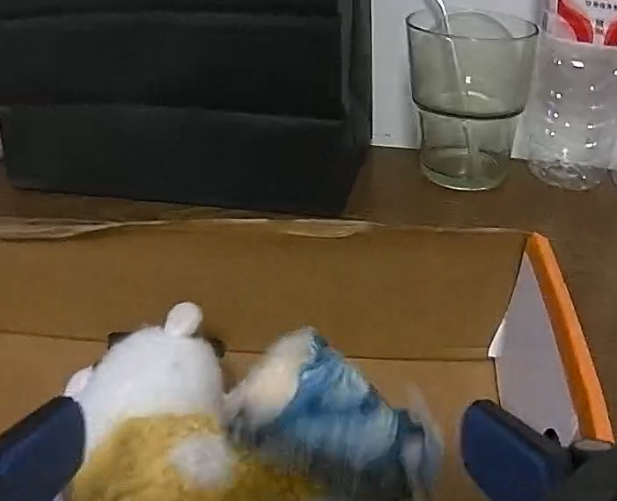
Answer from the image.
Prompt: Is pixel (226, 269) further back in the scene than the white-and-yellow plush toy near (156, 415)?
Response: yes

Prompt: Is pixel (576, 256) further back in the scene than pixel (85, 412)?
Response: yes

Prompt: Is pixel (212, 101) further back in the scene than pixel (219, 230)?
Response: yes

